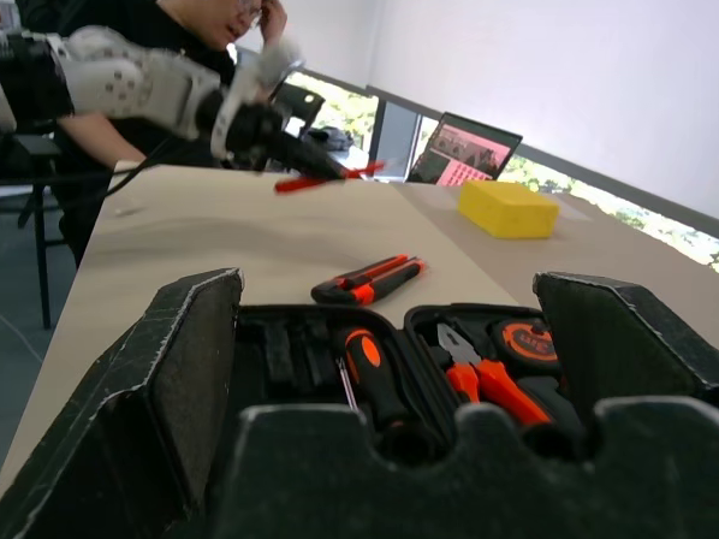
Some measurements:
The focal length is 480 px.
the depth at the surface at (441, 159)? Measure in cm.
115.0 cm, roughly.
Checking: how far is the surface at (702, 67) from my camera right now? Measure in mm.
Roughly 783 mm from the viewpoint.
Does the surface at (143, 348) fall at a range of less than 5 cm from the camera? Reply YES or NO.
NO
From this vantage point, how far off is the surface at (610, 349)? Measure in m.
Estimated at 0.074 m.
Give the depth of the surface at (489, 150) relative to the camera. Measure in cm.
101.0 cm, roughly.
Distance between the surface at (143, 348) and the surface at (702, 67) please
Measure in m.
~0.999 m
